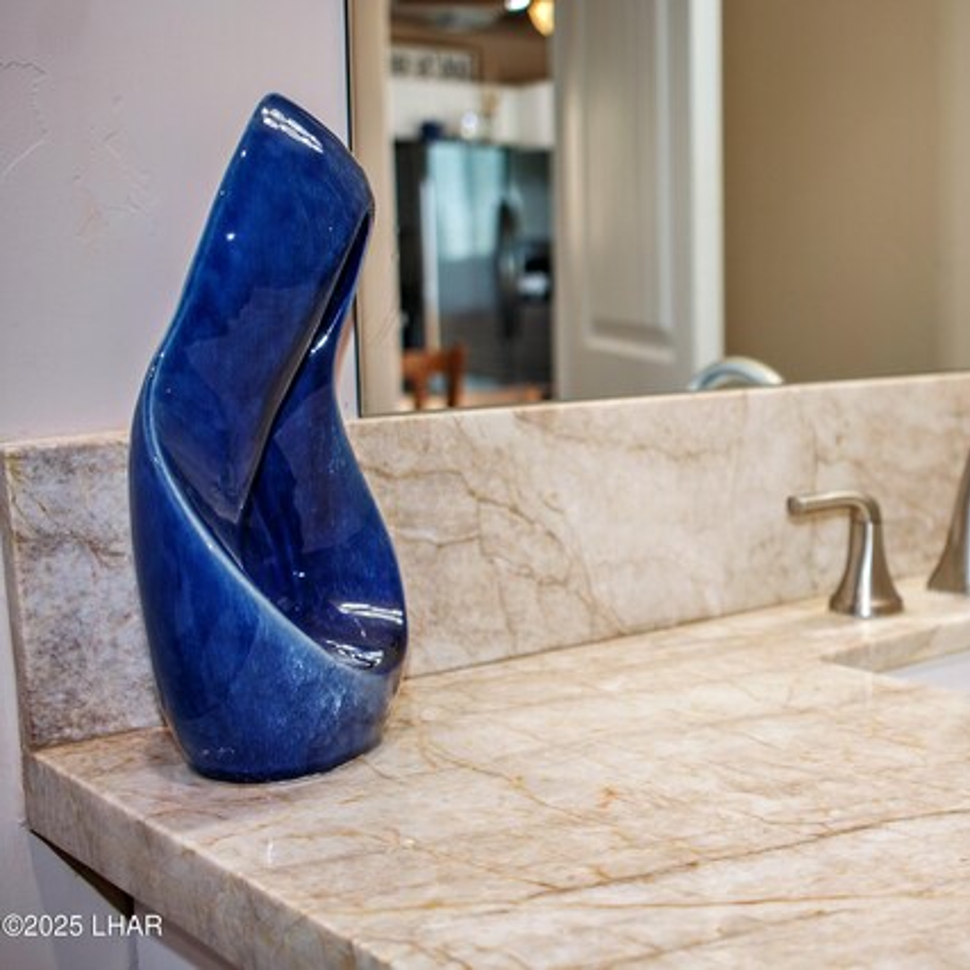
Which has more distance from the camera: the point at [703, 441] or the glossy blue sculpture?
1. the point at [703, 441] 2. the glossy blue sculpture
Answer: 1.
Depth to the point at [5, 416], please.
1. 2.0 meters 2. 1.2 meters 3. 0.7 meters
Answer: 2.
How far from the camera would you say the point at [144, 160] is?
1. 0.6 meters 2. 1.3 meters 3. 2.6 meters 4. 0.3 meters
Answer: 2.
